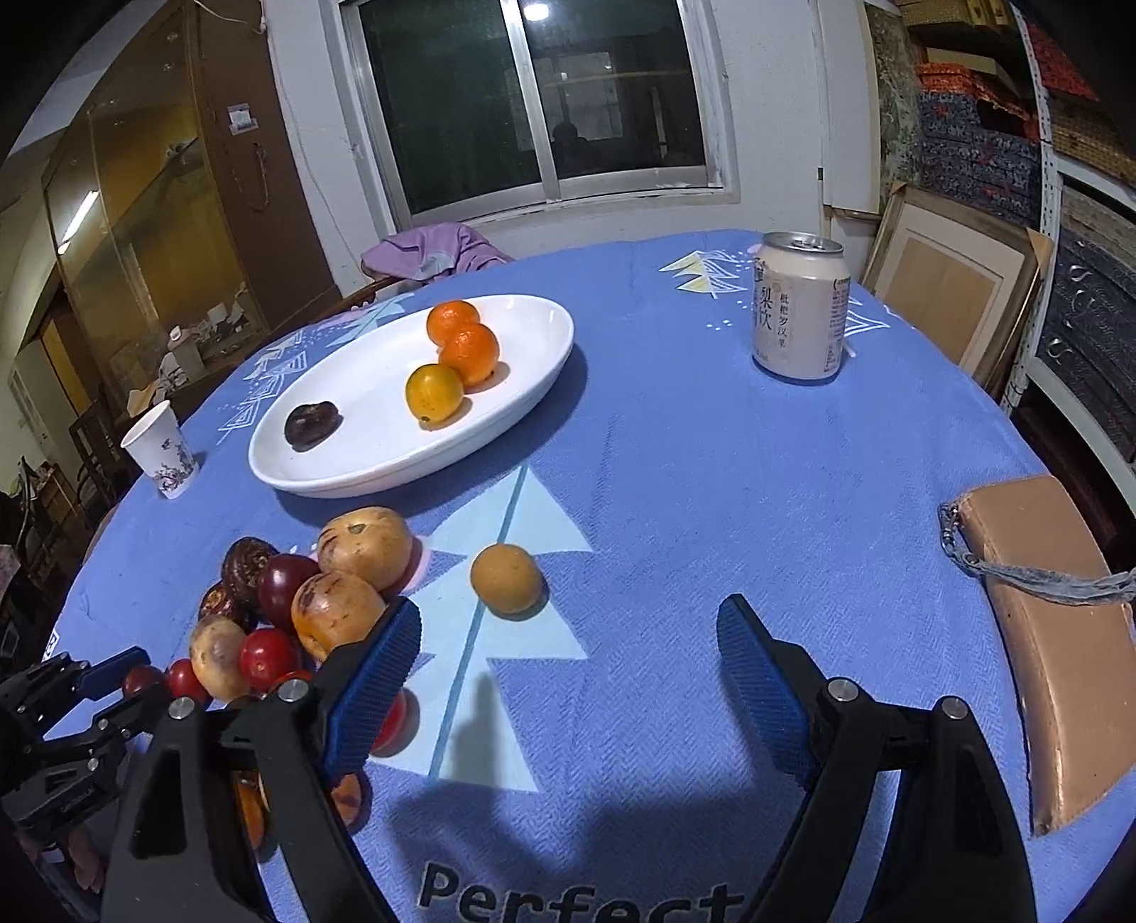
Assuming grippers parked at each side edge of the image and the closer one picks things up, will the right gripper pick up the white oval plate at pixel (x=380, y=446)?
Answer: no
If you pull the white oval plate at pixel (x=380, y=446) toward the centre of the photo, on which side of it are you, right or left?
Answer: right
